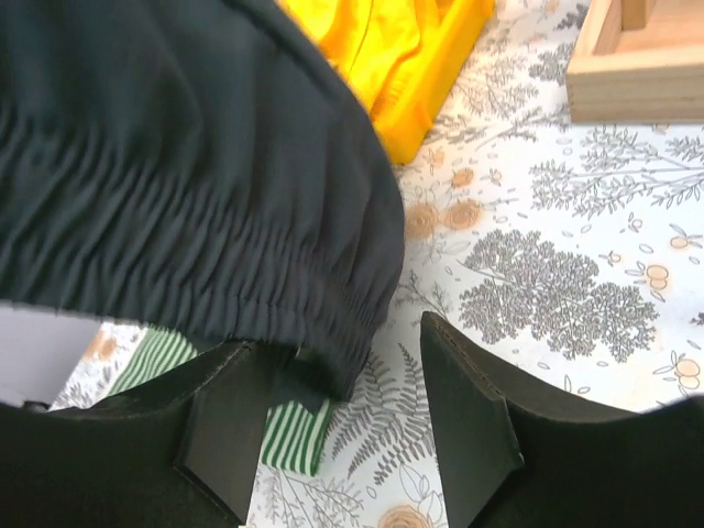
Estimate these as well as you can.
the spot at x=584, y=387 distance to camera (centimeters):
25
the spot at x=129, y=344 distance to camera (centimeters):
50
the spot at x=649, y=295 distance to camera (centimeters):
26
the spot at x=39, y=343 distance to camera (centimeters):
54
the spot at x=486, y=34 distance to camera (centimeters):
44
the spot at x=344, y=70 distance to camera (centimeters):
40
